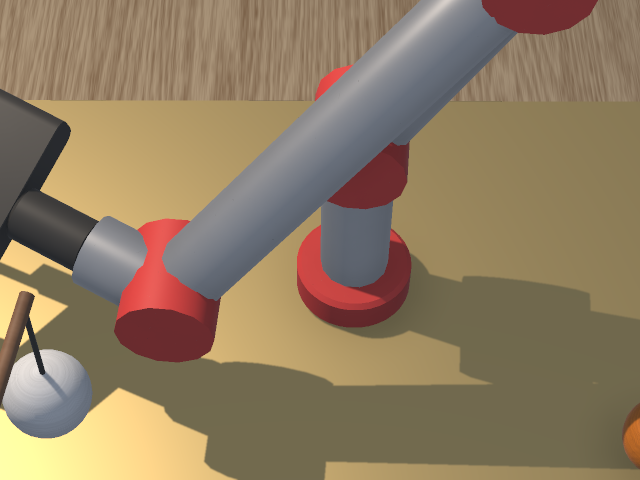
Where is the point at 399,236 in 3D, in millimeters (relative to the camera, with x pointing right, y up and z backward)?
(69, 3, -1204)

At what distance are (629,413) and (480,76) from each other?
1.207 meters

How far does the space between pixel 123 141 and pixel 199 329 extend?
342 millimetres

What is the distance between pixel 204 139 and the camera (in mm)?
1309

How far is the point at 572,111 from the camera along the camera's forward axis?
133.4 centimetres

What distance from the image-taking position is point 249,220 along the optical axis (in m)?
0.984

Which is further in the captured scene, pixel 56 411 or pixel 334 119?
pixel 334 119

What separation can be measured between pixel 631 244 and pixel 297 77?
107.1cm

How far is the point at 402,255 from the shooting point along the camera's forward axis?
3.901ft

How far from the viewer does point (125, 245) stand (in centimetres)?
103.6

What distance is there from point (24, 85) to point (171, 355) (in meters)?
1.261

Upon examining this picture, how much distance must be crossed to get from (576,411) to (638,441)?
3.03 inches

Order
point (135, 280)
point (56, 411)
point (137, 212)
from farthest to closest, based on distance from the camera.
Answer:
1. point (137, 212)
2. point (135, 280)
3. point (56, 411)

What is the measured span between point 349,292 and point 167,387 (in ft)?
0.558

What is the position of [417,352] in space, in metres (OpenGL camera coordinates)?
(0.082, -0.095, -1.173)

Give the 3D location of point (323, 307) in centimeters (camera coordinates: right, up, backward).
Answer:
(0.3, -5.7, -117.1)

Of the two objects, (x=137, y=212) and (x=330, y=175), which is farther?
(x=137, y=212)

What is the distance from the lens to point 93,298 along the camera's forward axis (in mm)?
1202

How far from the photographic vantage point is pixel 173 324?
1.016 m

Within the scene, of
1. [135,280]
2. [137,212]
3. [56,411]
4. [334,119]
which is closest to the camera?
[56,411]

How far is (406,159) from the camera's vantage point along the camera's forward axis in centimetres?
103.4

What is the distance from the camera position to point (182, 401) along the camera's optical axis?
1143 millimetres
